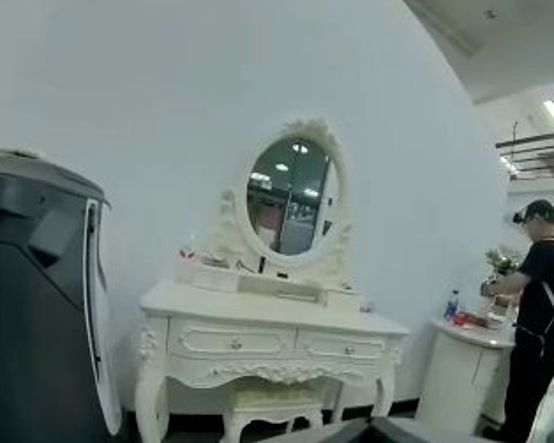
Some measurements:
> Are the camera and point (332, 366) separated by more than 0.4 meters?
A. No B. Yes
B. Yes
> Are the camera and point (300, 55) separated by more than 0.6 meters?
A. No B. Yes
B. Yes
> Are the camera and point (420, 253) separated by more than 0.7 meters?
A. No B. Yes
B. Yes
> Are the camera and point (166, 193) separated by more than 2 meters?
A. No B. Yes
A. No
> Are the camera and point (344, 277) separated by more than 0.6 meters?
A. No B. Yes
B. Yes
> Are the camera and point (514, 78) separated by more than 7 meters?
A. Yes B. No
B. No
